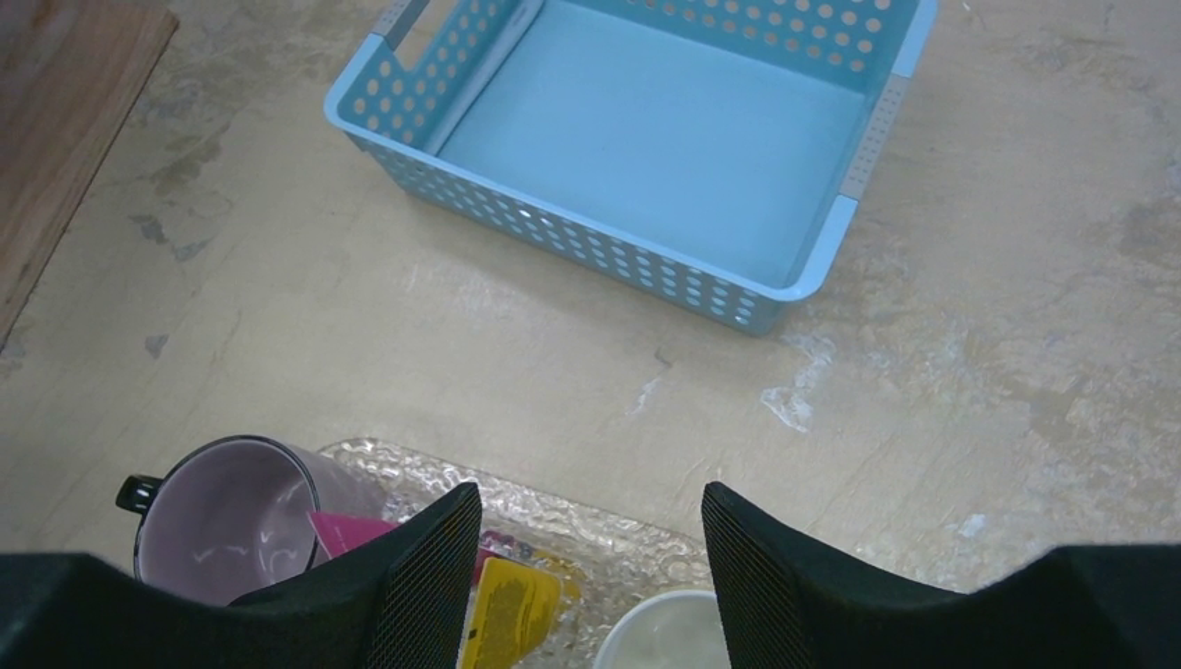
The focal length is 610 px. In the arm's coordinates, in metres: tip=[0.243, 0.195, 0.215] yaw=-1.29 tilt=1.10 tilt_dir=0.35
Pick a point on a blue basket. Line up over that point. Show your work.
Blue basket: pixel (649, 133)
Going straight down, the gripper lands at: (644, 535)
Offset right in the image ~ 0.013 m
Offset up in the image ~ 0.262 m
Image right, in the arm's axes = (cos(yaw), sin(yaw)) = (cos(-1.29), sin(-1.29)) = (0.277, -0.961)
Image up, in the arm's axes = (-sin(yaw), cos(yaw)) = (0.961, 0.277)
Move = offset right * image right + offset up * image up = 0.013 * (0.277, -0.961) + 0.262 * (0.961, 0.277) = (0.255, 0.060) m
New position = tip + move = (0.243, 0.195) + (0.255, 0.060) = (0.498, 0.255) m
Distance to move = sqrt(0.255**2 + 0.060**2) = 0.262 m
Lined up before the move (within 0.02 m)? 0.262 >= 0.02, so no
